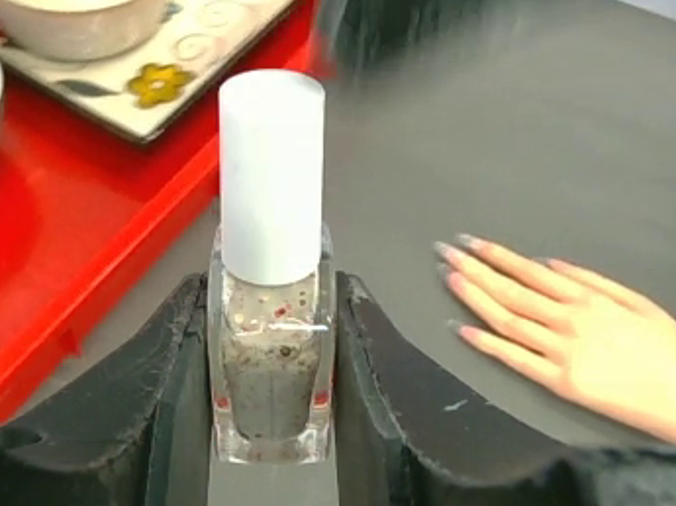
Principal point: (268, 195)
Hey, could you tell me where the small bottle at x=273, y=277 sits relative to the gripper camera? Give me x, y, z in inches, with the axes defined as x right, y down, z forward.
(0.0, 0.5, 4.7)

